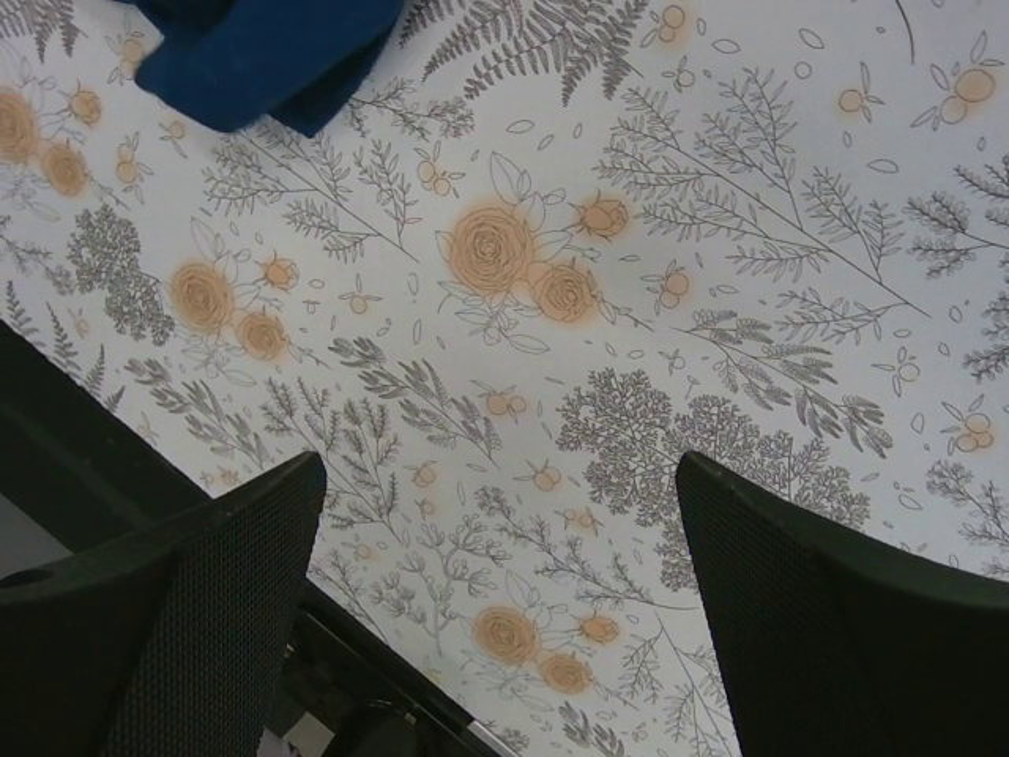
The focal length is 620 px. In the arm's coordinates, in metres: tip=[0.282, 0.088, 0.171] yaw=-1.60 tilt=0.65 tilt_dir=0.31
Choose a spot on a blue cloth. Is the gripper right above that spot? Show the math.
Blue cloth: at (232, 62)
Spot straight below the gripper: (586, 341)
Offset right in the picture ≈ -0.136 m
Offset up in the picture ≈ 0.118 m
Picture right, in the arm's axes = (cos(yaw), sin(yaw)) = (cos(-1.60), sin(-1.60)) = (-0.029, -1.000)
Picture up, in the arm's axes = (-sin(yaw), cos(yaw)) = (1.000, -0.029)
Move = offset right × picture right + offset up × picture up = -0.136 × (-0.029, -1.000) + 0.118 × (1.000, -0.029) = (0.122, 0.133) m
Goal = tip + move = (0.282, 0.088) + (0.122, 0.133) = (0.404, 0.221) m
Distance to move = √(0.122² + 0.133²) = 0.180 m
Lined up (within 0.02 m)? 0.180 ≥ 0.02, so no
